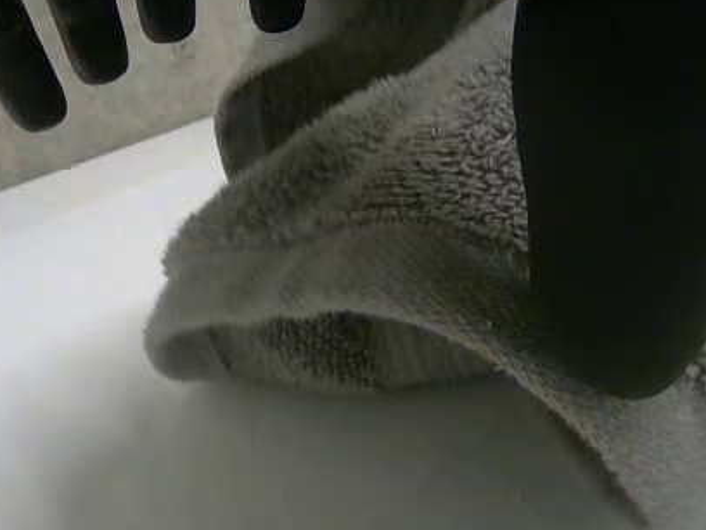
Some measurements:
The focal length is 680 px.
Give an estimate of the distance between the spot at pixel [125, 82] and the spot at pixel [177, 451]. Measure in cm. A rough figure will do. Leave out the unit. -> 44
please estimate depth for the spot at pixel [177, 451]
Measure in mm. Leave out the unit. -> 307
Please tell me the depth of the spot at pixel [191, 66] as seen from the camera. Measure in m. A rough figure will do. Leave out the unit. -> 0.67
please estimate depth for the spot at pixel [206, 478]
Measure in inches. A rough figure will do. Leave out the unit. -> 12
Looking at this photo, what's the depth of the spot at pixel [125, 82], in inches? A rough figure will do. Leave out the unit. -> 25
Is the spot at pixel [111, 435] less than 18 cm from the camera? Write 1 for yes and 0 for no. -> 0
